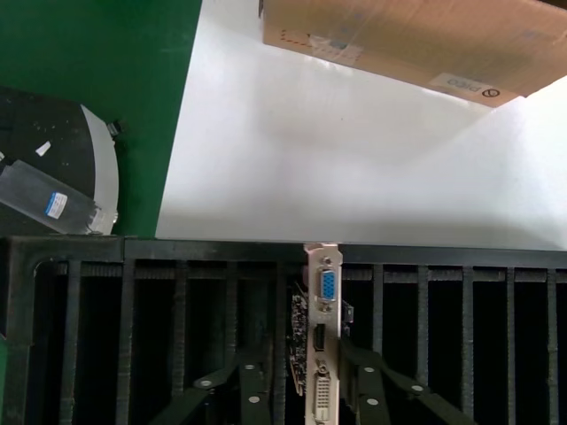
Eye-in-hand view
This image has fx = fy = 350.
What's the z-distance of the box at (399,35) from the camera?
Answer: 33.0 centimeters
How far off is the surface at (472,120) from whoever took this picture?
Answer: 41.8 centimeters
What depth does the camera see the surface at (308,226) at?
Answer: 39.1 centimeters
